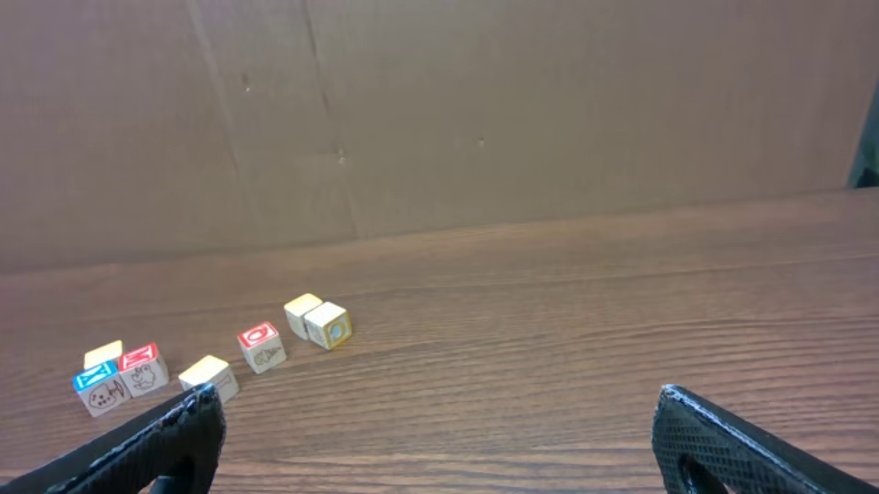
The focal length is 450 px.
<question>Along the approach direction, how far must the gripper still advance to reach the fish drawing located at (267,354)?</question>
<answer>25.4 centimeters</answer>
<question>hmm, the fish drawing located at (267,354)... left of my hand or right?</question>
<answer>Left</answer>
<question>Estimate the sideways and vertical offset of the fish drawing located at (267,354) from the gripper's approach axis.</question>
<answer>Left by 15.6 centimeters, down by 18.8 centimeters</answer>
